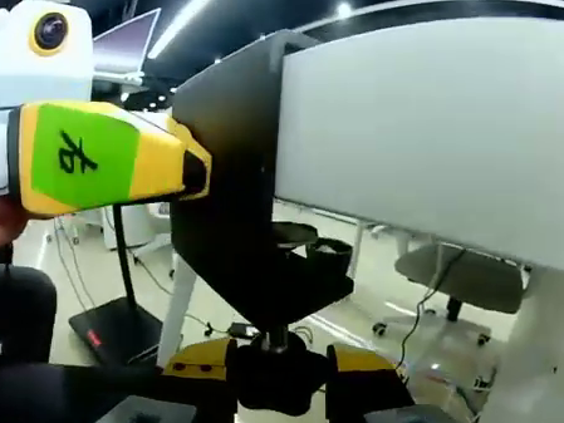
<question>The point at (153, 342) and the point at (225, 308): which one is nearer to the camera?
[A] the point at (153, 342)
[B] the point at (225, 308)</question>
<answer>A</answer>
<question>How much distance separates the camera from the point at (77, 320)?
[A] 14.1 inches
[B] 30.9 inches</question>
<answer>B</answer>
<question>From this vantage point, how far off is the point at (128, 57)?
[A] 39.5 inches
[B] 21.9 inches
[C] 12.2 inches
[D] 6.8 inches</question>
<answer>B</answer>
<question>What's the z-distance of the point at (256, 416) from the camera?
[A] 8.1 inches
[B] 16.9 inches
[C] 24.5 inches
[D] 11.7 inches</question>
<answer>C</answer>
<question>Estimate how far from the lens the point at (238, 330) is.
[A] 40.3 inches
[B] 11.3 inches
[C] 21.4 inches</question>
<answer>A</answer>
